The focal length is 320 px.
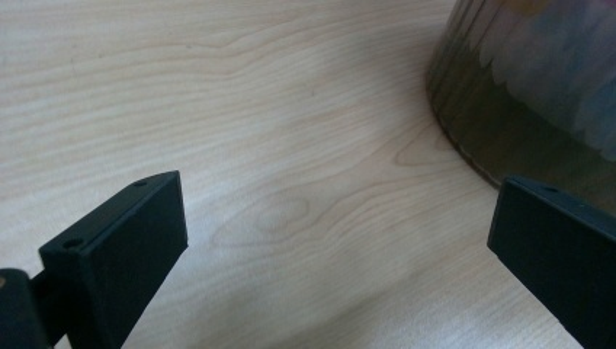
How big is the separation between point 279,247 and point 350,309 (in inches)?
1.46

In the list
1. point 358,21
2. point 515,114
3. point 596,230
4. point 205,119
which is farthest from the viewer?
point 358,21

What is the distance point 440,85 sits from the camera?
177mm

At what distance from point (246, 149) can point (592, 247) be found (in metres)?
0.132

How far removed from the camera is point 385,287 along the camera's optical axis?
0.129 meters

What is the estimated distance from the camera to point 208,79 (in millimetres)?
180

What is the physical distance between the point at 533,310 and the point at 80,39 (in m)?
0.273

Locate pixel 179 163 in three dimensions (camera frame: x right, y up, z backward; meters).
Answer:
(-0.061, 0.005, -0.148)

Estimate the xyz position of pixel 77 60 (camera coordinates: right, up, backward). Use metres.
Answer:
(-0.130, 0.065, -0.176)

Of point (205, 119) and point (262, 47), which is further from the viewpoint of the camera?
point (262, 47)

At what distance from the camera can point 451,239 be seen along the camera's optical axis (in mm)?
144

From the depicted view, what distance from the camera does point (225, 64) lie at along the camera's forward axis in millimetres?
188

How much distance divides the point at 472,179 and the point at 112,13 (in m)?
0.241

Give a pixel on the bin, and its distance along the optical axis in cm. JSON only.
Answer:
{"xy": [523, 93], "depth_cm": 13.2}

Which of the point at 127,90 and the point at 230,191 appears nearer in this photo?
the point at 230,191

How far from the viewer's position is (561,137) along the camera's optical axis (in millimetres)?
129

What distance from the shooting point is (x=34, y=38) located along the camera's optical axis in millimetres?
182

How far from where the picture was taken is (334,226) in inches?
5.54
